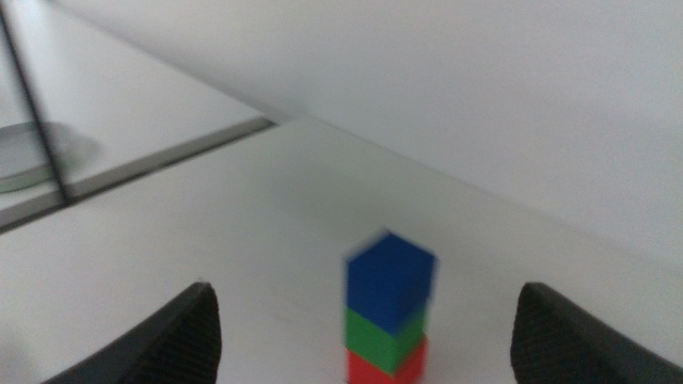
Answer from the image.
The blue cube on the left side of the tool? Reply YES or NO.
NO.

The blue cube: how far in front of the fingers, along the direction the hand points in centimeters?
18.8

